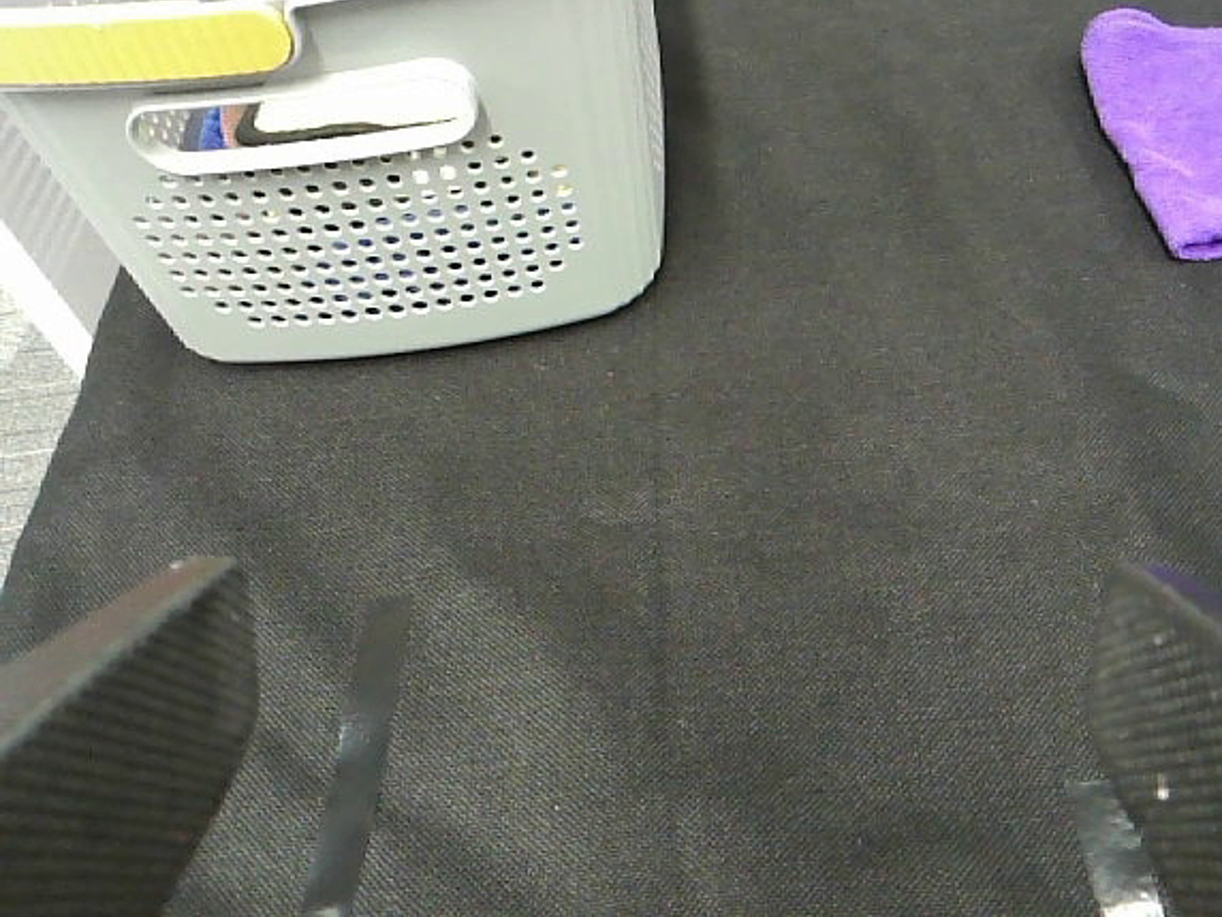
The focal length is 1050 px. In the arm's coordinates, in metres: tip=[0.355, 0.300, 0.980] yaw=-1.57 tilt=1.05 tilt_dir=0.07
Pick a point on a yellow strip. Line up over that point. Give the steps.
Yellow strip: at (139, 48)
Going straight down, the gripper lands: below the image
Gap right in the image ≈ -0.173 m
Gap up in the image ≈ 0.228 m
Image right, in the arm's axes = (cos(yaw), sin(yaw)) = (cos(-1.57), sin(-1.57)) = (0.001, -1.000)
Image up, in the arm's axes = (-sin(yaw), cos(yaw)) = (1.000, 0.001)
Move = gap right × image right + gap up × image up = -0.173 × (0.001, -1.000) + 0.228 × (1.000, 0.001) = (0.228, 0.173) m
Target = tip + move = (0.355, 0.300) + (0.228, 0.173) = (0.583, 0.473) m
Distance to move = √(0.228² + 0.173²) = 0.286 m
Lined up before moving (within 0.02 m)? 0.286 ≥ 0.02, so no
